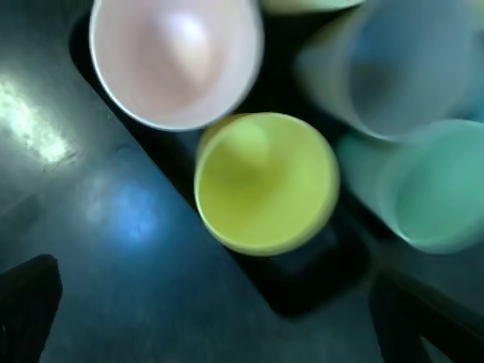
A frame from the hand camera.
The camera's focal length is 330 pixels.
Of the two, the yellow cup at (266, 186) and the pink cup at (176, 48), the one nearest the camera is the yellow cup.
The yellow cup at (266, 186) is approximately 7.4 centimeters in width.
